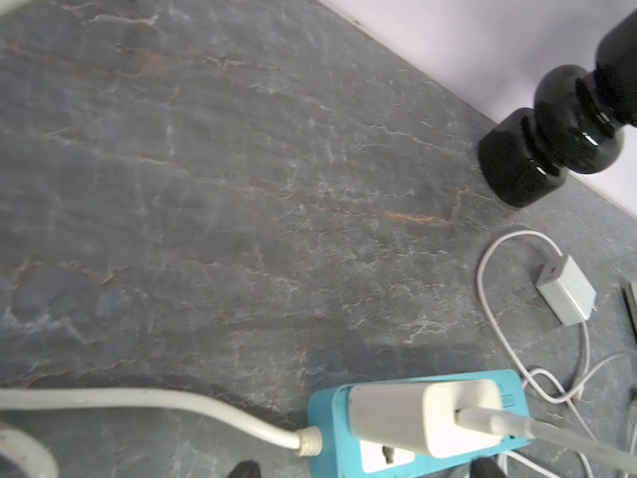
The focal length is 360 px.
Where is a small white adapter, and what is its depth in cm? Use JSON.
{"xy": [564, 287], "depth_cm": 35.7}
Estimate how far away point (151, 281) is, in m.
0.186
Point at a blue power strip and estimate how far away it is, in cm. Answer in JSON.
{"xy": [337, 468], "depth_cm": 17.6}
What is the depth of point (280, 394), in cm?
20.2
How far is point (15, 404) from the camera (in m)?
0.143
